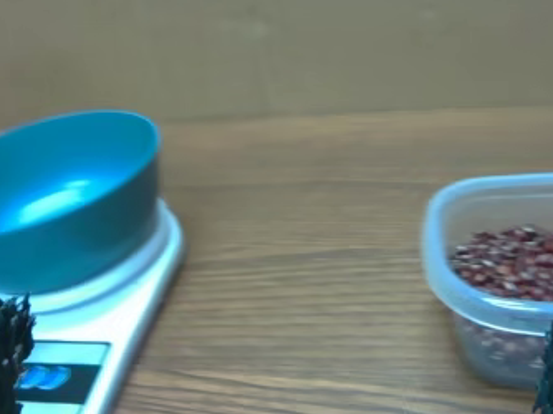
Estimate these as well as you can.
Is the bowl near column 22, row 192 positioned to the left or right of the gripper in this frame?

left

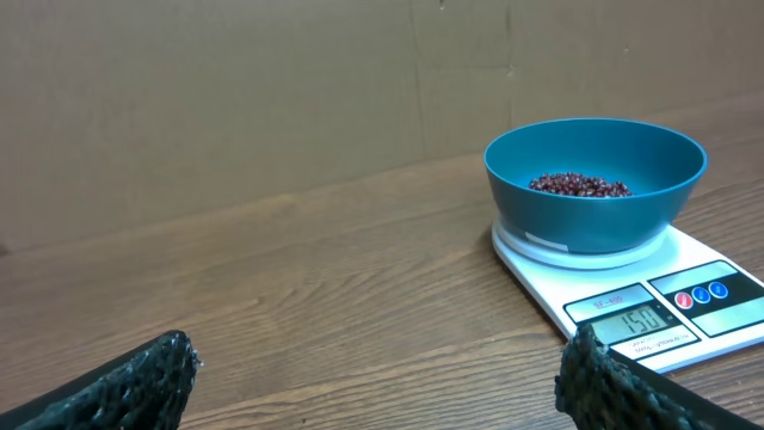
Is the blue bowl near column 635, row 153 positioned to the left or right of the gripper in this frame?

right

